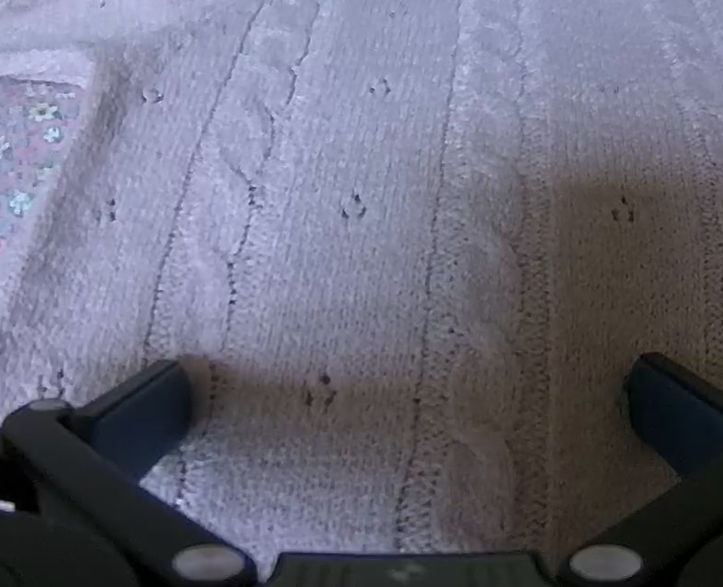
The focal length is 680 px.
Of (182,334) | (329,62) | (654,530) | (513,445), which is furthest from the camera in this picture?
(329,62)

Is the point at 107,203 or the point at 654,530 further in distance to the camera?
the point at 107,203

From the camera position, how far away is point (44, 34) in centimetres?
26.3

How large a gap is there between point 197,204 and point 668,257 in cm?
12.8

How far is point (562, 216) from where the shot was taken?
17.0 cm

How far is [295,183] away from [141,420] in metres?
0.090

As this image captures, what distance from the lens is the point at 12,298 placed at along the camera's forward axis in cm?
17.4

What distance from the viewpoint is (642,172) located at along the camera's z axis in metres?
0.175

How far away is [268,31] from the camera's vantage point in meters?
0.237

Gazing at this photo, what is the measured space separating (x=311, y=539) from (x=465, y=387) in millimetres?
47

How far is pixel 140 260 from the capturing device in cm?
17.9

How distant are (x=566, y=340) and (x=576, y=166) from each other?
5.6cm

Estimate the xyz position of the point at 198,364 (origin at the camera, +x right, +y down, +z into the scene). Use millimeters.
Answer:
(-39, 18, 159)

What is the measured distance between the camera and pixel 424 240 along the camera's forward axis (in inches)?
6.73

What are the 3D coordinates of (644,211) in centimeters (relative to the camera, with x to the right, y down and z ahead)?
(7.5, -2.0, 16.7)

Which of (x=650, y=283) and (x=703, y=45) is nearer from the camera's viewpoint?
(x=650, y=283)

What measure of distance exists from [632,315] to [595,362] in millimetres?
16

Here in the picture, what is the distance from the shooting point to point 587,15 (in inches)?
8.86

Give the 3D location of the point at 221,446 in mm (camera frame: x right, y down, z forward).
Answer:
(-31, 34, 146)

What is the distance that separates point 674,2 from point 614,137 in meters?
0.094

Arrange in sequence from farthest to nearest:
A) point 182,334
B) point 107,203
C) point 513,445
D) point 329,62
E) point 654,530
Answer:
point 329,62 > point 107,203 > point 182,334 > point 513,445 > point 654,530

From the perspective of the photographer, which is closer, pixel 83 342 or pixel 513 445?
pixel 513 445

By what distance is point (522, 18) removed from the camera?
0.745 ft
